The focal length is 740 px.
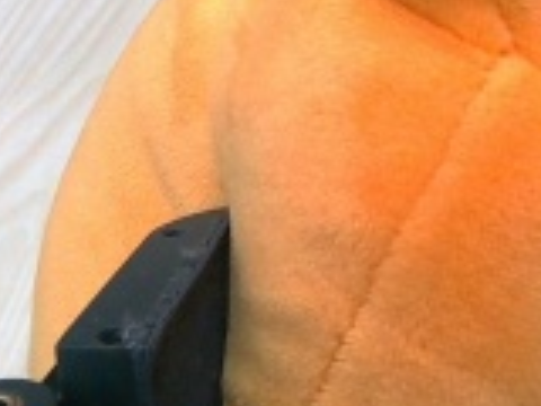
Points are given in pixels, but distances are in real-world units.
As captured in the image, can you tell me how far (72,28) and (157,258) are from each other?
0.259 meters

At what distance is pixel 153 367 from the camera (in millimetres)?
69

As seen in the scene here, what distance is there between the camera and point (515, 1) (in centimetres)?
7.5

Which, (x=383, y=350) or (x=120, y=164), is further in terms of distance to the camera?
(x=120, y=164)

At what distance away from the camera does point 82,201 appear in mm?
116

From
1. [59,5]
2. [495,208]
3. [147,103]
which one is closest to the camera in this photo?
[495,208]

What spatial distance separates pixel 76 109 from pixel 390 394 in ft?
0.753

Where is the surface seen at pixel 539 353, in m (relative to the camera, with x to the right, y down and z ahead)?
(0.029, 0.016, 0.075)

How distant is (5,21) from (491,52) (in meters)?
0.301

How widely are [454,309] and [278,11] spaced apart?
4.1cm

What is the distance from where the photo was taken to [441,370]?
0.076 m

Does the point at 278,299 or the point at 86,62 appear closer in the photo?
the point at 278,299

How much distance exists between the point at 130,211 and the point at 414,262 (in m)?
0.046

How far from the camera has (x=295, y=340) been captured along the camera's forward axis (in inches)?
3.19

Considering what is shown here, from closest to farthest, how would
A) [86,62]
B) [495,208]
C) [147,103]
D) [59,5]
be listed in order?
[495,208] → [147,103] → [86,62] → [59,5]

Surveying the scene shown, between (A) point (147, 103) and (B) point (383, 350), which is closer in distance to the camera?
(B) point (383, 350)

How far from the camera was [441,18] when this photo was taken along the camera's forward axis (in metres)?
0.079

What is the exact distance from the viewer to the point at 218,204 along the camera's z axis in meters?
0.097

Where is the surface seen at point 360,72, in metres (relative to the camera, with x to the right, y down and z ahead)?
(0.010, -0.014, 0.080)

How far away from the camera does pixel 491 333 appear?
0.075m

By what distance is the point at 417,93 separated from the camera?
7.8cm

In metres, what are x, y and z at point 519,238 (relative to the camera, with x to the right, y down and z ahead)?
(0.026, 0.004, 0.074)

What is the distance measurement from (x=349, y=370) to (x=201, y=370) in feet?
0.053
